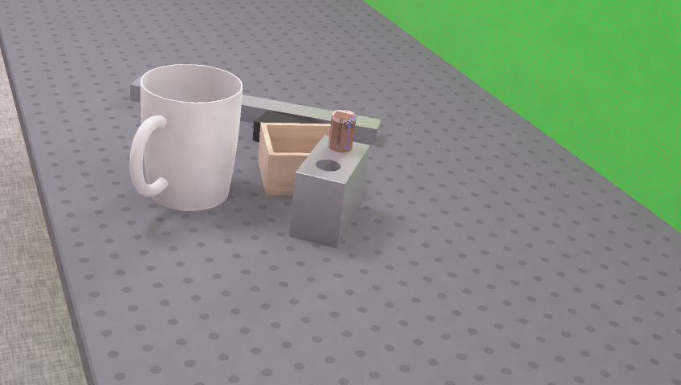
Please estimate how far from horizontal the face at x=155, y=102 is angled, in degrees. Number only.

90

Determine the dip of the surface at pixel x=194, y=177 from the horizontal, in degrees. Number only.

85

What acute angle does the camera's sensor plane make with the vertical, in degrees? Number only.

29

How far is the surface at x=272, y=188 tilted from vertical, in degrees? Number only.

0

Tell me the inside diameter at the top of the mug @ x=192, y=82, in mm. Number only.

82

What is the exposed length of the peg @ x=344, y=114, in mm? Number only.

30

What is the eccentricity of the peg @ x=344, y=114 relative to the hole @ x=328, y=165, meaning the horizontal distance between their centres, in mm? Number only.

38

